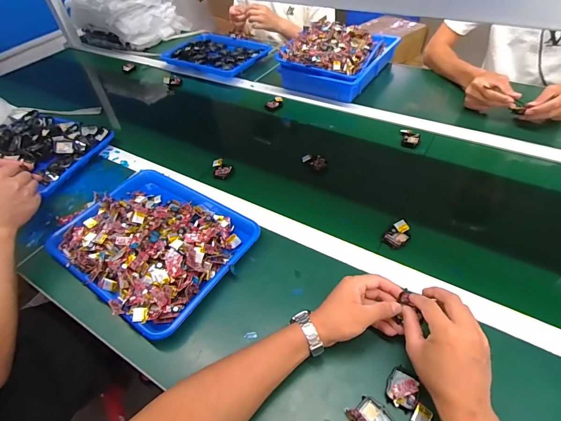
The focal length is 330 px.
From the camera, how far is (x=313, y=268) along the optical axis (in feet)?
1.757

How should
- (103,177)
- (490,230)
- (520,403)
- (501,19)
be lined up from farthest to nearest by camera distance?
(490,230), (103,177), (520,403), (501,19)

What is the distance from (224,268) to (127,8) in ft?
3.537

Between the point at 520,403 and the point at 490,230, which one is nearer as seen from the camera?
the point at 520,403

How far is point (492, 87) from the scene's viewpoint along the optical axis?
76.3 centimetres

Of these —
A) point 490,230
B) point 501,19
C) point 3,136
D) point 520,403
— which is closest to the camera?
point 501,19

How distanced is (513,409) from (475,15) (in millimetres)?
437

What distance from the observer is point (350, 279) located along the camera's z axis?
44.1 cm

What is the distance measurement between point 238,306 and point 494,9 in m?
0.461

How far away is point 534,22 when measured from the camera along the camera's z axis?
275 millimetres

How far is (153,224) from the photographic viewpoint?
0.582 m

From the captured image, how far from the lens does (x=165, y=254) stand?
1.719 feet

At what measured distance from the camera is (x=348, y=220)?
33.09 inches

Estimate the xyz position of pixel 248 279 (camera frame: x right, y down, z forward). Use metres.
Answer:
(-0.052, 0.111, 0.530)

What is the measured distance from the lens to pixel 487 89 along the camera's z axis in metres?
0.744

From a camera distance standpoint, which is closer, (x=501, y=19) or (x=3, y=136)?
(x=501, y=19)

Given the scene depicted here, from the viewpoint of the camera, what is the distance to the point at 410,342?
39.0cm

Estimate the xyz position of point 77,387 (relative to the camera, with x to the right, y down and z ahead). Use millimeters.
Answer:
(-407, 353, 655)

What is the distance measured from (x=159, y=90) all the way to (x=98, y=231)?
0.913 m

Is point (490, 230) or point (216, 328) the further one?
point (490, 230)

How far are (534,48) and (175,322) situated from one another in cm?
107.3

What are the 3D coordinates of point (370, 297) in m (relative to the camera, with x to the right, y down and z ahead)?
(0.125, 0.122, 0.457)

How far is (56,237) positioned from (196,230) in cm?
27.1
